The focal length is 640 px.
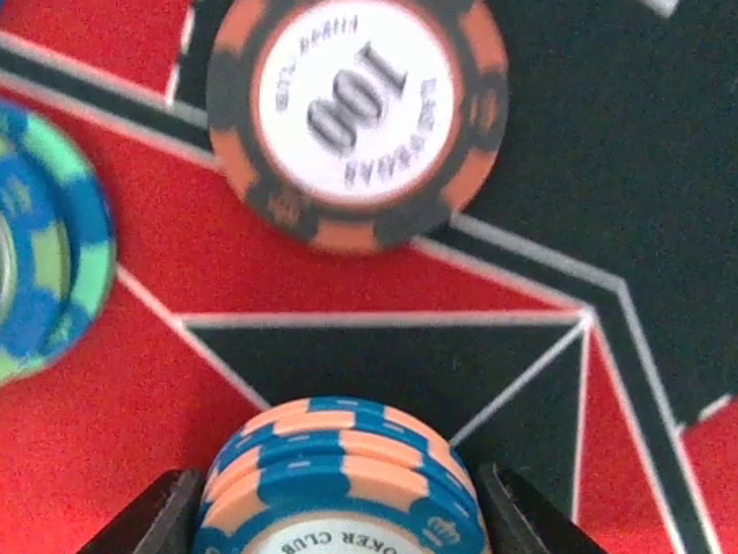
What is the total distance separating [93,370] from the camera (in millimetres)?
91

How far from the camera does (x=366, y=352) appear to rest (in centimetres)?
9.3

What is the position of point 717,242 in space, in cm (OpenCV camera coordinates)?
(4.9, -0.5, 9.2)

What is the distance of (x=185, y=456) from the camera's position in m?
0.09

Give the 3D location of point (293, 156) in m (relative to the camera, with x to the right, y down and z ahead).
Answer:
(-0.010, -0.016, 0.085)

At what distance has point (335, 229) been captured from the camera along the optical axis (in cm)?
8.7

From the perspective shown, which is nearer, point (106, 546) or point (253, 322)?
point (106, 546)

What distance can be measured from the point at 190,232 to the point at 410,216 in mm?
31

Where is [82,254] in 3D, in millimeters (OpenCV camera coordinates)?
(-40, -3, 86)

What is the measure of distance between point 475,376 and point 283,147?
0.140ft

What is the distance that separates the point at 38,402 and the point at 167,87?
0.05 meters

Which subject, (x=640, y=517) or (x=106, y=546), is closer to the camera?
(x=106, y=546)

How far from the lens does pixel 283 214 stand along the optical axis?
0.283 ft

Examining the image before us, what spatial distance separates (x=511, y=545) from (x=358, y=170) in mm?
49

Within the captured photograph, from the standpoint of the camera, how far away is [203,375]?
92mm

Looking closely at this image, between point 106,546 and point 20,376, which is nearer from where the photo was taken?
point 106,546

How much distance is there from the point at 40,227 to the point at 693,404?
95 mm

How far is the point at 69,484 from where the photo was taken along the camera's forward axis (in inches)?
3.71

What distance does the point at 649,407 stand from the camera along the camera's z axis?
0.10 meters

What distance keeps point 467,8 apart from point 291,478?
0.206ft

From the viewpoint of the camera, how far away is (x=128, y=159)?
3.41 inches
